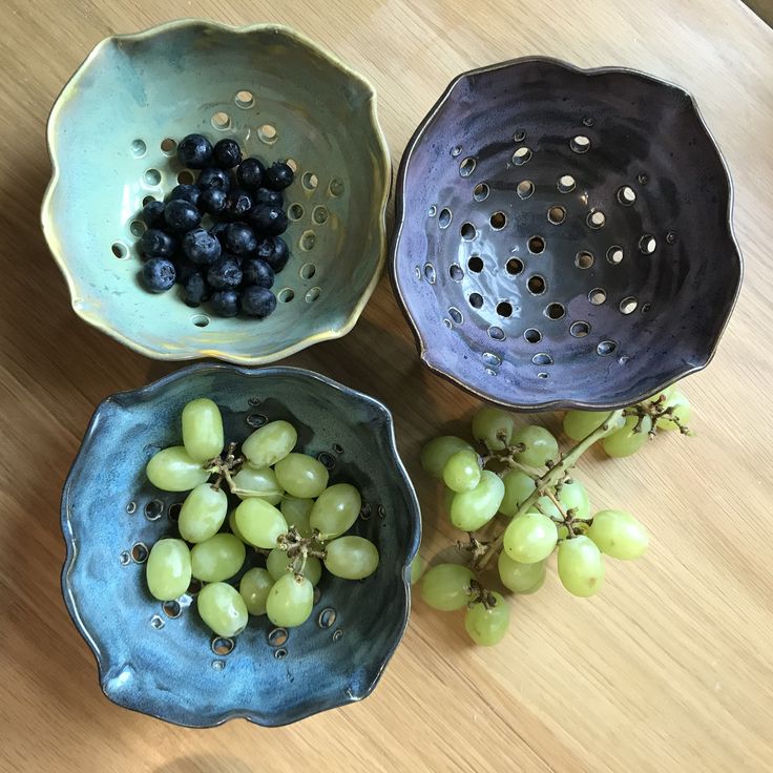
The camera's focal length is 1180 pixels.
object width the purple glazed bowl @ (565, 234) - 0.150 metres
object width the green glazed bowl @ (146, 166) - 0.146 metres
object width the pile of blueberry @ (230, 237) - 0.072 metres
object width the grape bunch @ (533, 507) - 0.090 metres
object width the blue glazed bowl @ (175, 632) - 0.152 metres
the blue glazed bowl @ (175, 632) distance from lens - 0.502 metres
